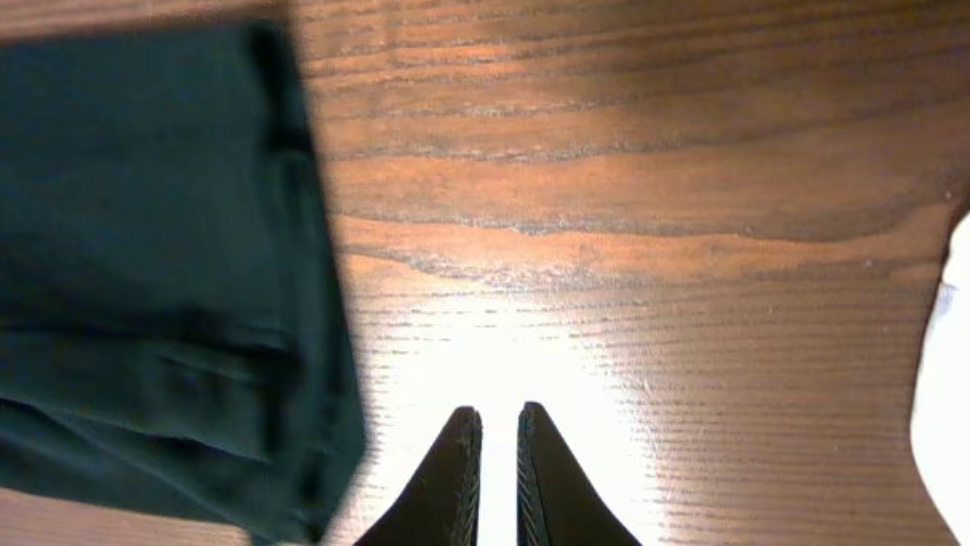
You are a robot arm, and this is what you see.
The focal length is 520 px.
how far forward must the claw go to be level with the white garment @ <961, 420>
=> approx. 2.3 in
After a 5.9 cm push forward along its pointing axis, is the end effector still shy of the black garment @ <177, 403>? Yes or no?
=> yes
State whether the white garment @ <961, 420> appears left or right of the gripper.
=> right
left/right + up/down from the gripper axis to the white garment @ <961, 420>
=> 5.9 in to the right, 1.8 in down
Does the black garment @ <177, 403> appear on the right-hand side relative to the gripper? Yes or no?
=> no
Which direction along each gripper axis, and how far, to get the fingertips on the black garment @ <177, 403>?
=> 5.6 in to the left, 3.3 in down, 4.3 in forward
